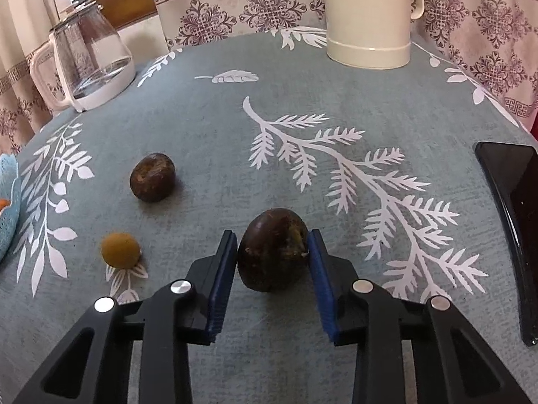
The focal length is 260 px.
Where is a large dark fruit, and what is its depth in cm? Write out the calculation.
Pixel: (273, 249)
Edge pixels: (238, 250), (307, 250)
Size in the image = 307 - 238 = 69 px
True size ~ 3.0 cm
Depth = focal length * true size / size in the image = 260 * 3.0 / 69 = 11.3 cm
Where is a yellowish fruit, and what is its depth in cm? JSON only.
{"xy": [119, 247], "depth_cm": 14.6}
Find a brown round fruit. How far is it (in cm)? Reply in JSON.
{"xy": [152, 178], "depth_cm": 18.9}
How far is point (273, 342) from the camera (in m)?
0.111
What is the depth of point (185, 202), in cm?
19.1
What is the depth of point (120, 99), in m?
0.380
